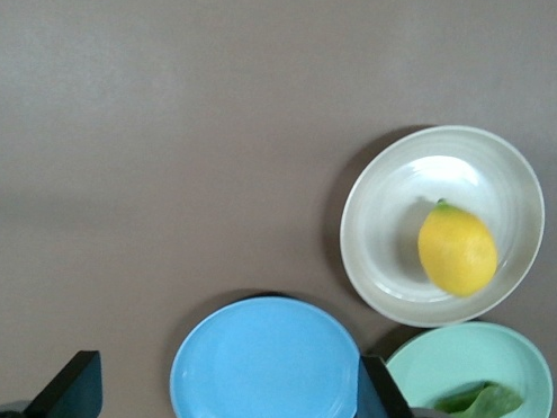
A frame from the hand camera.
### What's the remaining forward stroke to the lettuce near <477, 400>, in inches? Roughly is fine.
About 11 inches

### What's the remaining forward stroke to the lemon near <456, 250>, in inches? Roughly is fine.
About 9 inches

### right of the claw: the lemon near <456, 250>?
Yes

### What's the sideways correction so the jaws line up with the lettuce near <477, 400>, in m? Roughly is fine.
Right: 0.25 meters

